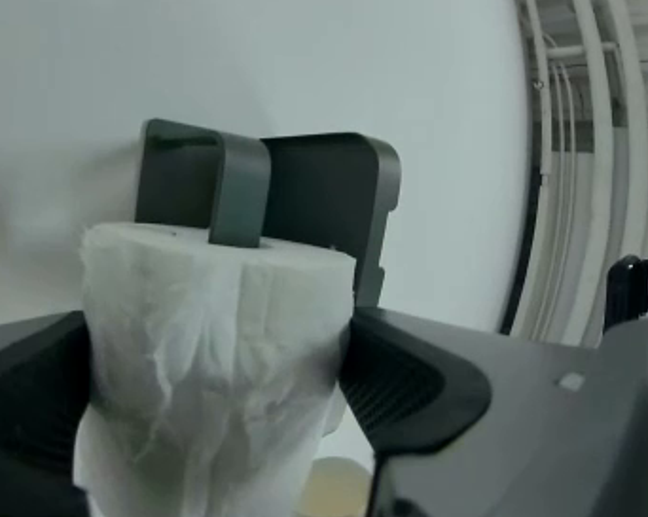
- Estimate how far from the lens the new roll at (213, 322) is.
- 0.063 meters
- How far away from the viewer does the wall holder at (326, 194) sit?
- 0.137 meters
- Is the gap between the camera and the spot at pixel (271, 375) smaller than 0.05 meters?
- nope
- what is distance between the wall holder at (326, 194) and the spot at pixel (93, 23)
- 0.159 meters
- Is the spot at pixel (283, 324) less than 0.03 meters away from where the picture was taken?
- nope
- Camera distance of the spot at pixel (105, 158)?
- 0.116 meters
